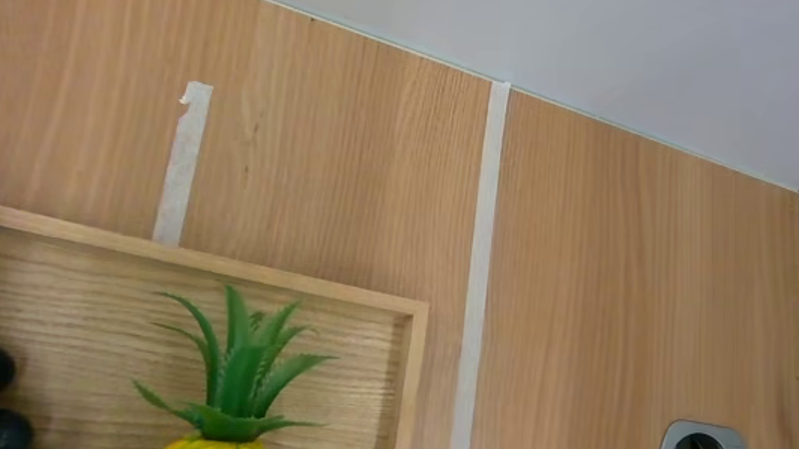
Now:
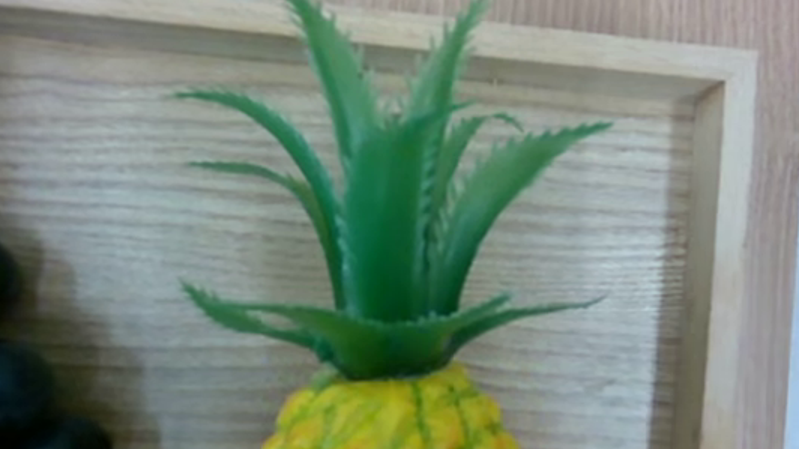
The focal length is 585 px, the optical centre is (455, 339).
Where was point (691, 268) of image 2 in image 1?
[395, 400]
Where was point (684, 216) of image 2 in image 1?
[394, 374]
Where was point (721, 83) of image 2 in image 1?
[411, 315]
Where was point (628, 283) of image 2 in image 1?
[363, 405]
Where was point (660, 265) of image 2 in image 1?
[381, 397]
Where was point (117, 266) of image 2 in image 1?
[73, 372]
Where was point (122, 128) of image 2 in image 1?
[91, 297]
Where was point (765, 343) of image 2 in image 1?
[436, 442]
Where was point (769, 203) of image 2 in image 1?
[443, 370]
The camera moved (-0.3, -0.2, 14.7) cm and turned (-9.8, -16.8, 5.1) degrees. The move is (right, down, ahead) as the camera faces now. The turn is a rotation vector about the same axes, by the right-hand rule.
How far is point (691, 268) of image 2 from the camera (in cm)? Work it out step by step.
Same point in image 1: (395, 400)
Lens distortion: small
With the camera's turn undone = (395, 400) rotated by (9.8, 16.8, -5.1) degrees = (569, 297)
Shift in x = 569 - 691 = -122 px
Pixels from centre = 569 - 455 = 114 px
Depth = (focal length * move right - pixels from centre * move ahead) / shift = (585 * (-0.3) - 114 * 14.7) / (-122) = (-175.5 - 1675.8) / (-122) = -1851.3 / (-122) = 15.2 cm
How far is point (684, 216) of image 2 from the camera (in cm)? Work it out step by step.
Same point in image 1: (394, 374)
Lens distortion: small
With the camera's turn undone = (394, 374) rotated by (9.8, 16.8, -5.1) degrees = (566, 270)
Shift in x = 566 - 684 = -118 px
Pixels from centre = 566 - 455 = 111 px
Depth = (focal length * move right - pixels from centre * move ahead) / shift = (585 * (-0.3) - 111 * 14.7) / (-118) = (-175.5 - 1631.7) / (-118) = -1807.2 / (-118) = 15.3 cm
